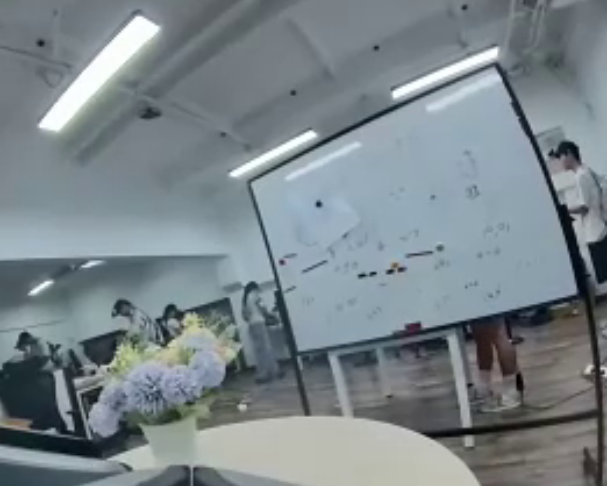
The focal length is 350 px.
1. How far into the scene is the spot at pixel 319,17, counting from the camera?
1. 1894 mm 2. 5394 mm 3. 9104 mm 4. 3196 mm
4
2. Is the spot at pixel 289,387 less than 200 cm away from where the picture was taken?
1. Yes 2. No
2
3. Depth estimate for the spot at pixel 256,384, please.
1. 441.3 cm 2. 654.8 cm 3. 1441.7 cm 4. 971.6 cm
1
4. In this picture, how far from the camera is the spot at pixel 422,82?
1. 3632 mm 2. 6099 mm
1
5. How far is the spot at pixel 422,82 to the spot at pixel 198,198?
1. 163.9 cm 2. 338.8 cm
2
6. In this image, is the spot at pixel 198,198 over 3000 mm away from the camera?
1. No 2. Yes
2
